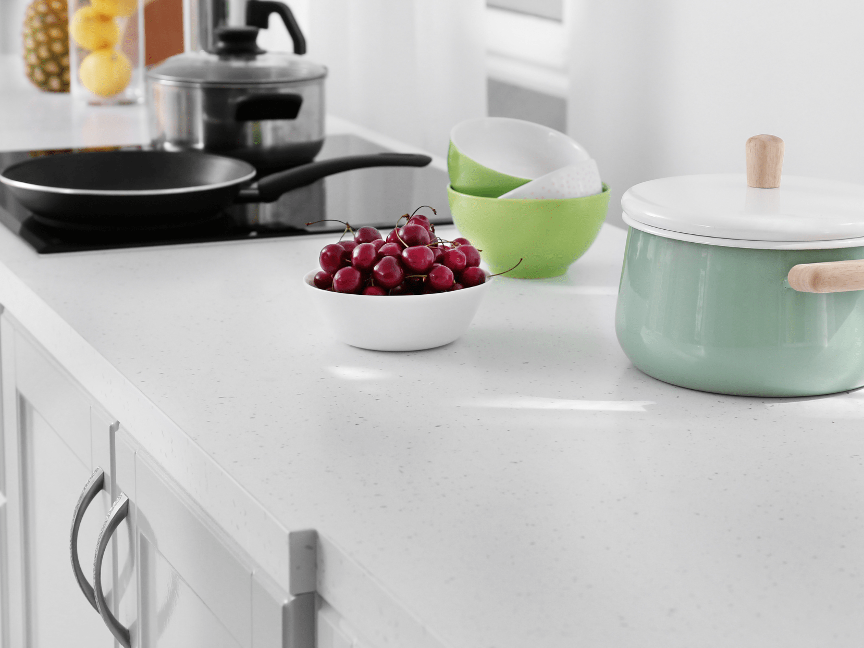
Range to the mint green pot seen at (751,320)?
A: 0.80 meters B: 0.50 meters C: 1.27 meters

C

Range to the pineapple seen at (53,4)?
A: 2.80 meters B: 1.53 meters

A

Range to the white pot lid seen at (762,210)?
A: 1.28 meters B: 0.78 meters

A

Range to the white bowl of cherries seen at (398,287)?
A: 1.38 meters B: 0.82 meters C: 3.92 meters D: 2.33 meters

A

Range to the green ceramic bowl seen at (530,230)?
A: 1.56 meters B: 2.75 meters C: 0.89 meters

A

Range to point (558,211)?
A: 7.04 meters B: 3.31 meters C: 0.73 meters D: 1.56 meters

D

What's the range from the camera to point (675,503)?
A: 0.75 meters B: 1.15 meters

B

